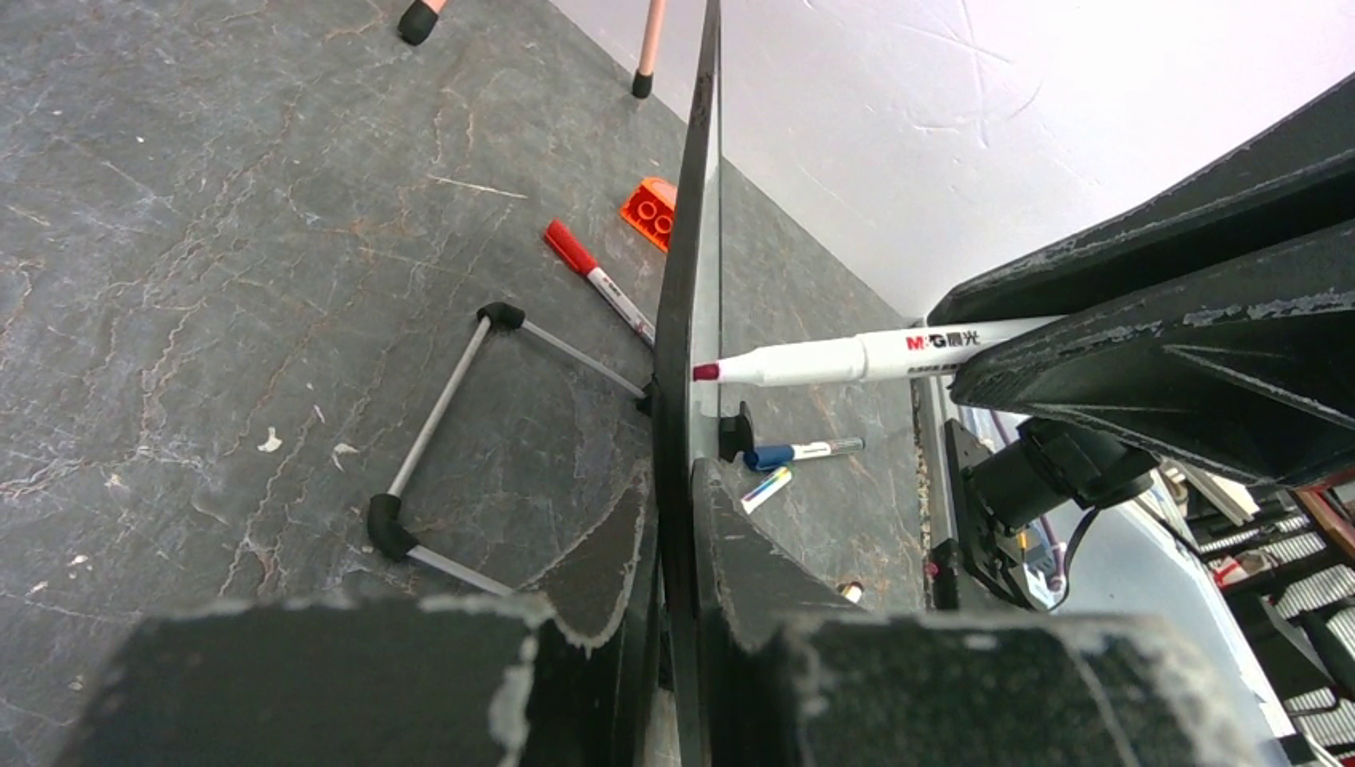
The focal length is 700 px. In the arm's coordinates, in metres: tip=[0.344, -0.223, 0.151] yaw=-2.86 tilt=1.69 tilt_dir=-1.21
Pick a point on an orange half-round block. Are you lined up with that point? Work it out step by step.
Orange half-round block: at (646, 211)
Where the gripper would land if it went straight down: (679, 471)
Error right in the picture ≈ 0.054 m (measured parallel to the ground, though from here the point appears left of the landing spot)
Error up in the picture ≈ 0.376 m
Picture right, in the arm's axes = (cos(yaw), sin(yaw)) = (cos(-2.86), sin(-2.86)) = (-0.961, -0.278)
Picture up, in the arm's axes = (-sin(yaw), cos(yaw)) = (0.278, -0.961)
Move = error right · picture right + error up · picture up = 0.054 · (-0.961, -0.278) + 0.376 · (0.278, -0.961) = (0.053, -0.376) m
Goal = tip + move = (0.344, -0.223) + (0.053, -0.376) = (0.397, -0.599) m
Length of the move = √(0.053² + (-0.376)²) = 0.380 m
Lined up (within 0.02 m)? 0.380 ≥ 0.02, so no
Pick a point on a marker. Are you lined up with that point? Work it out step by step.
Marker: at (561, 240)
Where the gripper would land if it went straight down: (679, 471)
Error right in the picture ≈ -0.002 m
Error up in the picture ≈ 0.286 m
Picture right, in the arm's axes = (cos(yaw), sin(yaw)) = (cos(-2.86), sin(-2.86)) = (-0.961, -0.278)
Picture up, in the arm's axes = (-sin(yaw), cos(yaw)) = (0.278, -0.961)
Move = error right · picture right + error up · picture up = -0.002 · (-0.961, -0.278) + 0.286 · (0.278, -0.961) = (0.081, -0.274) m
Goal = tip + move = (0.344, -0.223) + (0.081, -0.274) = (0.425, -0.497) m
Length of the move = √(0.081² + (-0.274)²) = 0.286 m
Lined up (within 0.02 m)? 0.286 ≥ 0.02, so no
